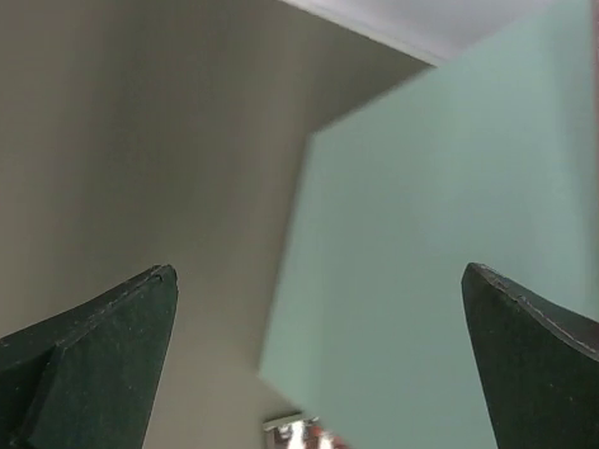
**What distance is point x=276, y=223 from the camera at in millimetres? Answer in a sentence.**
Along the camera's viewing axis, point x=276, y=223 is 486 mm out.

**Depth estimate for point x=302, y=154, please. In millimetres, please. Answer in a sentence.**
The range from the camera to point x=302, y=154 is 500 mm.

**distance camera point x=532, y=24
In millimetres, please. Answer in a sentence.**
The picture puts point x=532, y=24 at a depth of 223 mm.

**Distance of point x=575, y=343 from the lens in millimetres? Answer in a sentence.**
The camera is separated from point x=575, y=343 by 85 mm.

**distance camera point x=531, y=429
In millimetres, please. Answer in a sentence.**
The camera sees point x=531, y=429 at a depth of 101 mm.

